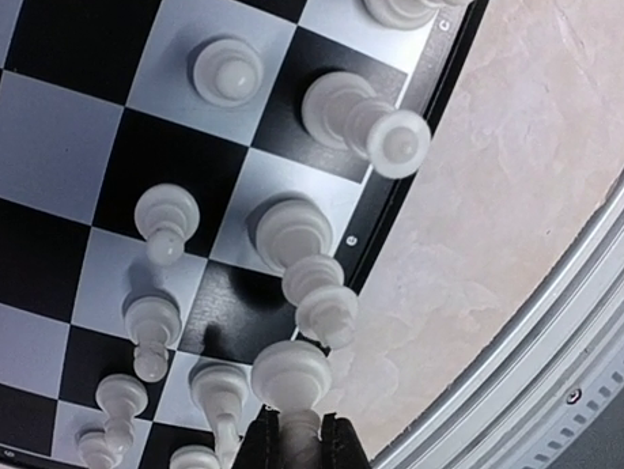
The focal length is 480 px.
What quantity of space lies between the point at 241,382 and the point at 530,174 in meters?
0.122

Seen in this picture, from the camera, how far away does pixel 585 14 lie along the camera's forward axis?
0.140 meters

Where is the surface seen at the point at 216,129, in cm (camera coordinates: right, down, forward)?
(-2.2, -2.5, 11.0)

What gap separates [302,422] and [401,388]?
0.104 meters

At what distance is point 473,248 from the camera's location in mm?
167

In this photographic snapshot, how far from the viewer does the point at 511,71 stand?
14.2 centimetres

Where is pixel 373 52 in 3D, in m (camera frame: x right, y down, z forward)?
(0.015, -0.045, 0.112)

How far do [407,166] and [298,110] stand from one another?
0.039 metres

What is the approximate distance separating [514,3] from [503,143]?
4.7 cm

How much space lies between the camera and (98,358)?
0.128 metres

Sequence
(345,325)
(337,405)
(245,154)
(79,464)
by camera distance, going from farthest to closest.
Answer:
(337,405) → (79,464) → (245,154) → (345,325)

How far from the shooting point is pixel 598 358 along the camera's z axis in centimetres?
21.9

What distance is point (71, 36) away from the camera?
92 mm

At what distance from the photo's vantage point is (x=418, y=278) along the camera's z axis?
0.544 feet

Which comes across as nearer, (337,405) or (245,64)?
(245,64)

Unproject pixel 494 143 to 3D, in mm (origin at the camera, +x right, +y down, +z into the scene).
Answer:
(61, -30, 152)

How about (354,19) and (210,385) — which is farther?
(210,385)

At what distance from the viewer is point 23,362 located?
123mm

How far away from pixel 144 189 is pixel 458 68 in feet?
0.290

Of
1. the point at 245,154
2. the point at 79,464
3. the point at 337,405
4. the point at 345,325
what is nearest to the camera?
the point at 345,325

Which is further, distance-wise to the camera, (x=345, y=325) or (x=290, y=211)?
(x=290, y=211)

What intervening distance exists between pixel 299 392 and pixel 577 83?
14.1 centimetres

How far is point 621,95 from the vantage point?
6.26 inches
